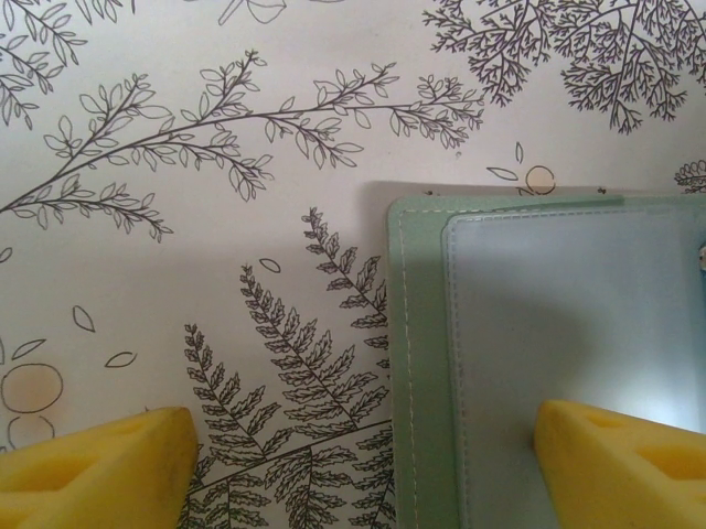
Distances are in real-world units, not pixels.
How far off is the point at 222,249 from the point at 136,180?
25 mm
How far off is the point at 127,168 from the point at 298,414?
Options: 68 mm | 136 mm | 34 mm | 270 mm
68 mm
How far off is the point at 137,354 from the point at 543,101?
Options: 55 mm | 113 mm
113 mm
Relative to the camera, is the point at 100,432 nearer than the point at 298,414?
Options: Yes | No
Yes
